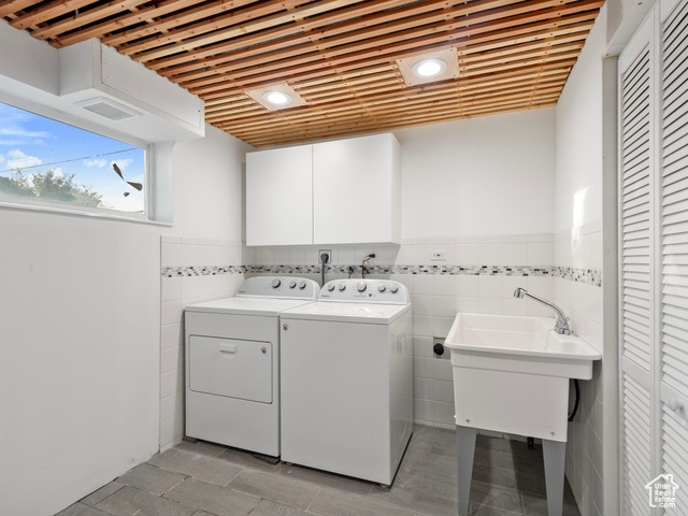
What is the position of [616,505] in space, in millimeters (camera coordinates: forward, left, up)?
(1434, -1153, -1049)

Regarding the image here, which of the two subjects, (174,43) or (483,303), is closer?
(174,43)

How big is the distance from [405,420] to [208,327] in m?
1.51

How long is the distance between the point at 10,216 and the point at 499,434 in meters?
3.23

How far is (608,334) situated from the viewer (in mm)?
1458

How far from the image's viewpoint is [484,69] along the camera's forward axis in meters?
1.92

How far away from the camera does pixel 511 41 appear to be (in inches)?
64.4

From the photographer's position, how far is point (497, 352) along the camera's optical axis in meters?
1.58

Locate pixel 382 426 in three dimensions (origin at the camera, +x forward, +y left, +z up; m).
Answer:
(1.91, -0.21, -0.95)

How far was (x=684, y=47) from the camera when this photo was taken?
1020 millimetres

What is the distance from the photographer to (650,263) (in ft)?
3.94

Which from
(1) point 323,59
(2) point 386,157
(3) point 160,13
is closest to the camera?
(3) point 160,13

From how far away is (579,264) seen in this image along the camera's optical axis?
1.78 meters

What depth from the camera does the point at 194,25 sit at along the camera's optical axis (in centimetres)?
158

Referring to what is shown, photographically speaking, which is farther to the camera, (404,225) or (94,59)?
(404,225)

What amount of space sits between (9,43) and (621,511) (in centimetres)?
334

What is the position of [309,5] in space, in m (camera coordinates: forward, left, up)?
(1.45, 0.15, 1.08)

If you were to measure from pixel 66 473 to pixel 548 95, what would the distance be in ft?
11.7

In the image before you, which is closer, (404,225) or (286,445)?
(286,445)

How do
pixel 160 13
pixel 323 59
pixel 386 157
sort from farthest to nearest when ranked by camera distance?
1. pixel 386 157
2. pixel 323 59
3. pixel 160 13

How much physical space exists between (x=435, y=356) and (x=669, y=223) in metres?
1.82

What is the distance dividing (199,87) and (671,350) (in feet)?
8.60

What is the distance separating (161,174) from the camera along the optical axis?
2402 millimetres
